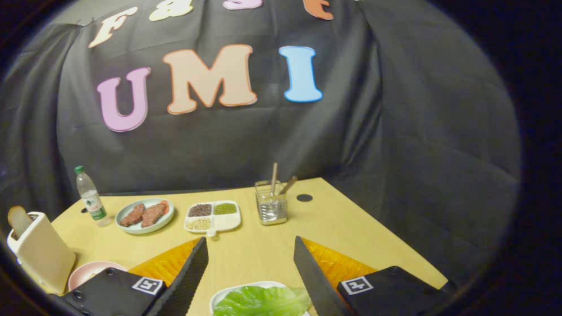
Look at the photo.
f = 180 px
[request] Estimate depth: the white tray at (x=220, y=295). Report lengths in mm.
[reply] ~210 millimetres
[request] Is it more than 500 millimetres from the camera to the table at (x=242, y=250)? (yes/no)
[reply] no
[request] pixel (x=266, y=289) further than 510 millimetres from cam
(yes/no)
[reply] no
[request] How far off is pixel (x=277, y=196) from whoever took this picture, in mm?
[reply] ~465 millimetres
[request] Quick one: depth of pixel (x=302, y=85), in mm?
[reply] ~757 millimetres
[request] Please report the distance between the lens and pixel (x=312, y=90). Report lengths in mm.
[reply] ~770 millimetres
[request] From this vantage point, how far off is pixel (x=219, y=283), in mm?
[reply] ~247 millimetres
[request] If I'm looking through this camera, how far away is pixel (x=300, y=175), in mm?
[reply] ~821 millimetres
